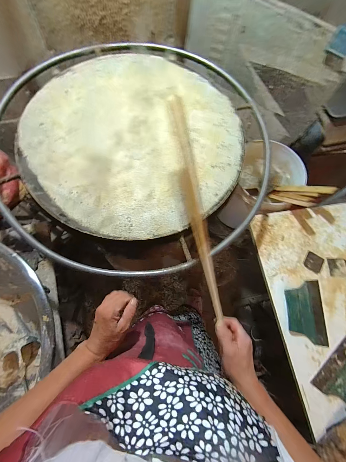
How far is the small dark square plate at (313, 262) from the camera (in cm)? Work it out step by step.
Endpoints: (304, 257), (322, 267)
Actual span ≈ 6.7 cm
Apparent span = sqrt((322 - 304)^2 + (267 - 257)^2) = 21 px
Focal length ≈ 210 px
Depth = focal length * actual span / apparent span = 210 * 6.7 / 21 = 67.0 cm
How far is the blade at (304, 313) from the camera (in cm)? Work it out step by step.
Endpoints: (305, 281), (316, 345)
Actual span ≈ 20.3 cm
Apparent span = sqrt((316 - 305)^2 + (345 - 281)^2) = 65 px
Depth = focal length * actual span / apparent span = 210 * 20.3 / 65 = 65.6 cm
